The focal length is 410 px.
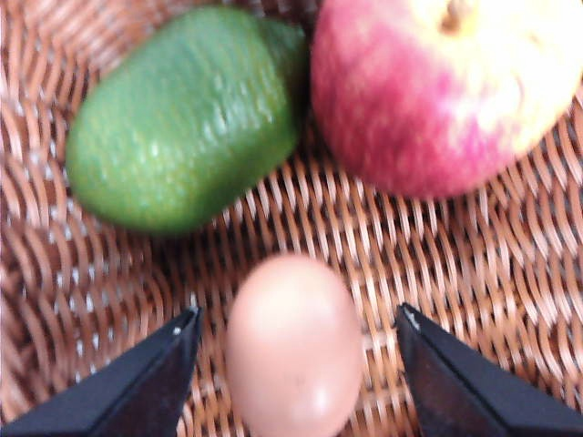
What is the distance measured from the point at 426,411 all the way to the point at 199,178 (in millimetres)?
84

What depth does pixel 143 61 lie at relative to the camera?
109 millimetres

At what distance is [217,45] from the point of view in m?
0.11

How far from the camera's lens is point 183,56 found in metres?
0.11

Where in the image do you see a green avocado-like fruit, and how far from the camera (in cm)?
[186,119], 10.8 cm

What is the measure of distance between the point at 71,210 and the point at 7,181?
0.02 m

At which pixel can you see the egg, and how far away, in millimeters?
(293, 350), 118 millimeters

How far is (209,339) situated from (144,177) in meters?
0.07

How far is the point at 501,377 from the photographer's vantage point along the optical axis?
8.4 centimetres

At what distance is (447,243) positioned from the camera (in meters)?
0.16

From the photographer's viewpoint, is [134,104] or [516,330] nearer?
[134,104]

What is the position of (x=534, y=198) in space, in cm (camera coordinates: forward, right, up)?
(14.4, 8.0, 0.7)

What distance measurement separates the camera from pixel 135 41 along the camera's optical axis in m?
0.15

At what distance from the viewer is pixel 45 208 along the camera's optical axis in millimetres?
124

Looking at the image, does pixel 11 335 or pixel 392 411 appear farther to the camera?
pixel 392 411

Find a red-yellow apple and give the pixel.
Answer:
(446, 92)

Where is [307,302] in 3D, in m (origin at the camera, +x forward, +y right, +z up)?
(0.121, 0.001, -0.025)

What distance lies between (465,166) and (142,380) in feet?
0.29

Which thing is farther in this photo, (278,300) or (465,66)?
(278,300)

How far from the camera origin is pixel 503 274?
155 millimetres
